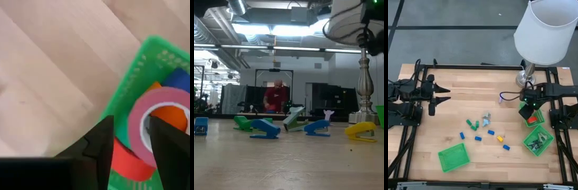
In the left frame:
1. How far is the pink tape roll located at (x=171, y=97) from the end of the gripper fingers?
Around 3.7 cm
